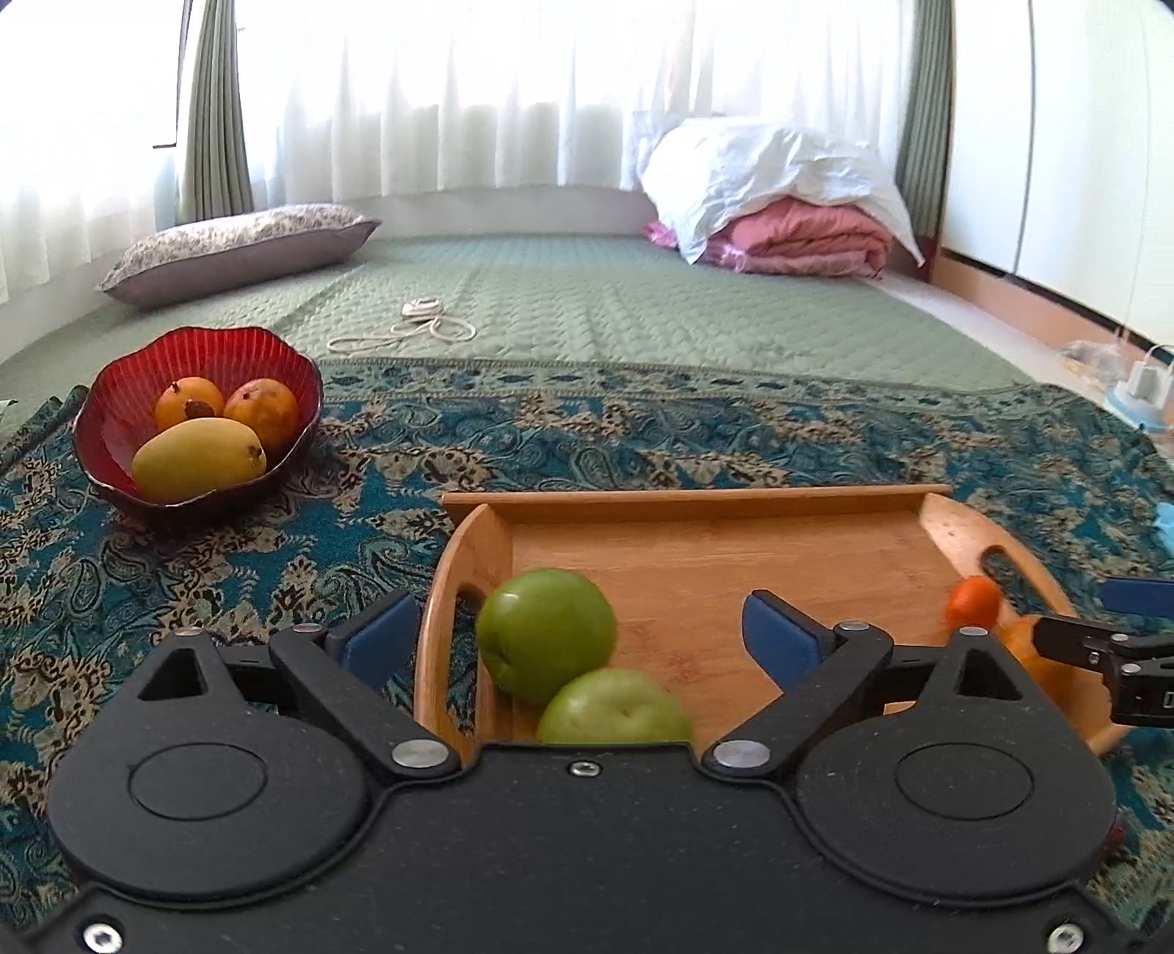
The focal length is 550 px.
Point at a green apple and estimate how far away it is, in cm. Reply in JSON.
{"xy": [548, 624], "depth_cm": 20.8}
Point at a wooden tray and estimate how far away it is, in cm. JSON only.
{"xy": [679, 561], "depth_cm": 31.4}
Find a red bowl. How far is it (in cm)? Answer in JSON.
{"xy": [116, 422], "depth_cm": 31.4}
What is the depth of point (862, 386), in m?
0.61
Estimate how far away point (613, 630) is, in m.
0.22
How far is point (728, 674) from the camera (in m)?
0.24
